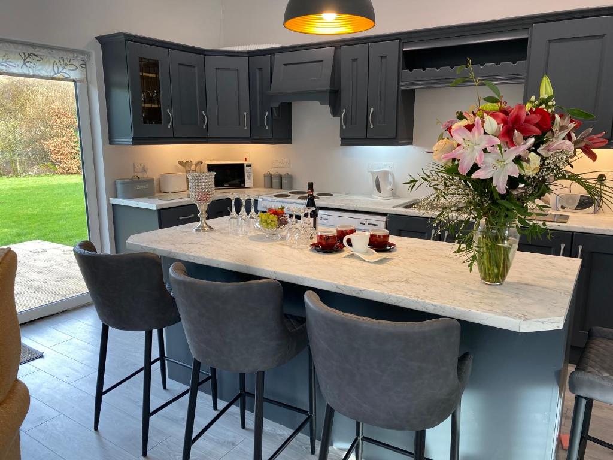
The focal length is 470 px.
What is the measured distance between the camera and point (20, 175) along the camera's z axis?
386 cm

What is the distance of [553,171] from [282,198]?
3.13 m

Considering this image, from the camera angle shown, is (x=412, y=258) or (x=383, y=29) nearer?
(x=412, y=258)

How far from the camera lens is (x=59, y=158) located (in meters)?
4.13

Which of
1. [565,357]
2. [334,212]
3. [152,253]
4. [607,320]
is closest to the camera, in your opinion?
[565,357]

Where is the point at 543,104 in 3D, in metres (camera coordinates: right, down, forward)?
(0.79, -0.42, 1.57)

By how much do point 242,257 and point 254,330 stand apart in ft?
1.54

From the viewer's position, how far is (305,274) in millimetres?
1943

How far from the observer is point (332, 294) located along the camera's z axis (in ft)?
7.11

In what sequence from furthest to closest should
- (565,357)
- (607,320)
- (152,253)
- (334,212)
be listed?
1. (334,212)
2. (607,320)
3. (152,253)
4. (565,357)

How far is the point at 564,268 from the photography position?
204 centimetres

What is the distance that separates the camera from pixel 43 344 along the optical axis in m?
3.54

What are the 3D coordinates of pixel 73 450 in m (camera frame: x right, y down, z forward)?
(-1.16, 1.10, 2.36)

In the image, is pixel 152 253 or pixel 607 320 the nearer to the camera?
pixel 152 253

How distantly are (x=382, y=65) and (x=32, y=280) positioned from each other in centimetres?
352

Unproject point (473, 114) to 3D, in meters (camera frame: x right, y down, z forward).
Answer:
(0.57, -0.40, 1.62)

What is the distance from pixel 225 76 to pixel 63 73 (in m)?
1.47

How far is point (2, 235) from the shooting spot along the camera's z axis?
3.83 m

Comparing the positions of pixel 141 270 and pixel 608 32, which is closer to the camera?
pixel 141 270

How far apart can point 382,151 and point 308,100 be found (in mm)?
862

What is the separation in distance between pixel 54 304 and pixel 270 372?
255 cm

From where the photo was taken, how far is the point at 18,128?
150 inches

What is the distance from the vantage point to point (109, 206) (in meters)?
4.44
